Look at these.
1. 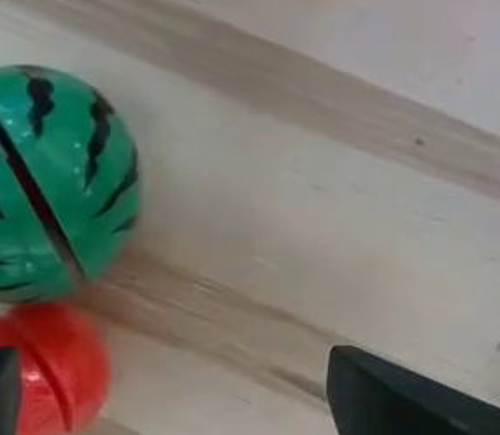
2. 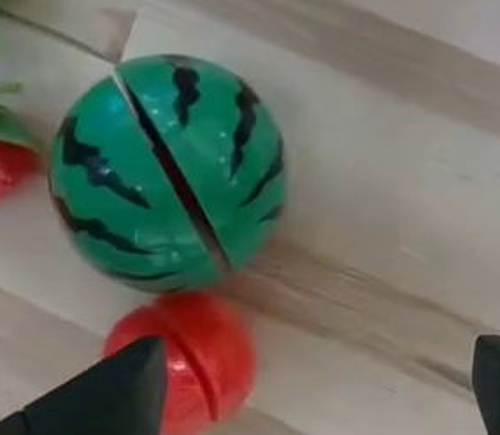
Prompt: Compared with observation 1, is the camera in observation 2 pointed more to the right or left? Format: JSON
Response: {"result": "left"}

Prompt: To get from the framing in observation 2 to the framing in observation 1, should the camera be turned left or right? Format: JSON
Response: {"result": "right"}

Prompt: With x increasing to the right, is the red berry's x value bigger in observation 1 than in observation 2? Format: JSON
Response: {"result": "no"}

